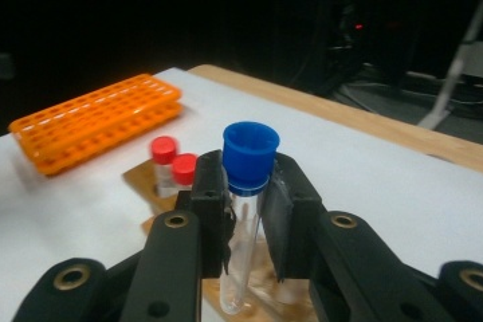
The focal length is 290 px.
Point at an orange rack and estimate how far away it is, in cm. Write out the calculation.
Position in the image: (69, 132)
Edge pixels: (25, 151), (180, 91)
Span in pixels = sqrt((180 - 25)**2 + (151 - 91)**2) = 166 px
Physical span ~ 23.6 cm
Depth = focal length * physical span / span in pixels = 290 * 23.6 / 166 = 41.2 cm
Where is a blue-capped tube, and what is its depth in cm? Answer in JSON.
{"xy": [251, 138], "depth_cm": 7.7}
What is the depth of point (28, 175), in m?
0.41
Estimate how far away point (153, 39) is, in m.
1.34
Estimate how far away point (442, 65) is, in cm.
175.1
